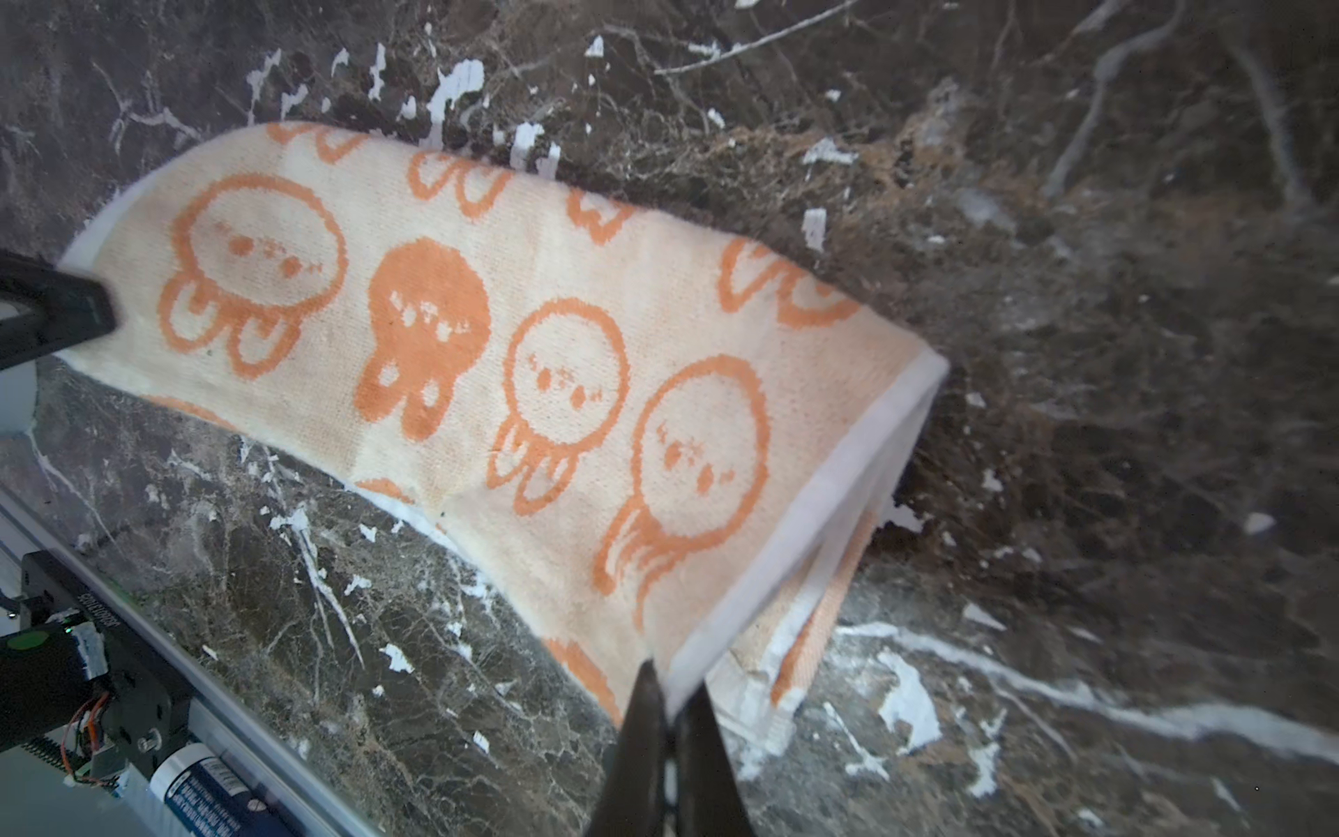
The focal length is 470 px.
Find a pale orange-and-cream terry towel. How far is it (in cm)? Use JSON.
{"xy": [555, 367], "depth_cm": 14.9}
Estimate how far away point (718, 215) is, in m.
0.147
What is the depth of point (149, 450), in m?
0.285
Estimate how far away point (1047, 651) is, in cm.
12.3
